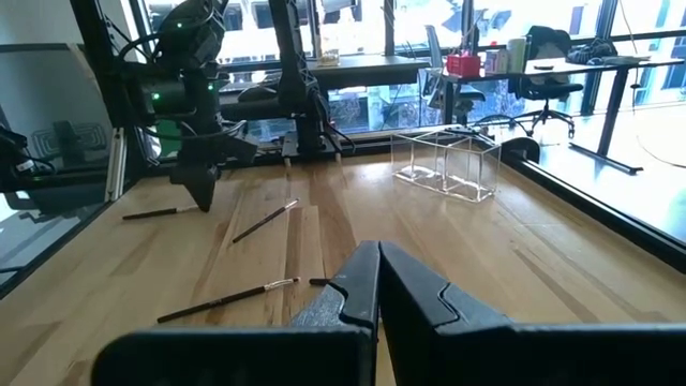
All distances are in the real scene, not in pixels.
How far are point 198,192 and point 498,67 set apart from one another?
2284 millimetres

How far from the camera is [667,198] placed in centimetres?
211.8

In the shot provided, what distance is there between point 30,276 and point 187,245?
181mm

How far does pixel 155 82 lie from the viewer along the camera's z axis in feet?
1.425

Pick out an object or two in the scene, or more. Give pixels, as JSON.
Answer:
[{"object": "clear plastic container", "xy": [448, 161]}]

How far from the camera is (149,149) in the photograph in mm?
711

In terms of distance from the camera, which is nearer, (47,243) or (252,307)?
(252,307)

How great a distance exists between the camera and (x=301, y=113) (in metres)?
0.710

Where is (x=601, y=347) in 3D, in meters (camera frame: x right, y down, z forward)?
(0.026, 0.016, 0.035)

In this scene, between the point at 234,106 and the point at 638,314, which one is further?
the point at 234,106

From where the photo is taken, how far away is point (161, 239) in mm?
485

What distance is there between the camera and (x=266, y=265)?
415 mm

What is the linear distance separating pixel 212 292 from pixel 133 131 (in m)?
0.456

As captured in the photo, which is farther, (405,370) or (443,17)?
(443,17)

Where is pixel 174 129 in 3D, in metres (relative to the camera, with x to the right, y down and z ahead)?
(-0.248, -0.092, 0.490)

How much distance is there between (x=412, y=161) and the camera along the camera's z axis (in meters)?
0.648

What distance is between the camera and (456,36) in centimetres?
330.9

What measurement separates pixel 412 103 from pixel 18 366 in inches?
129.10
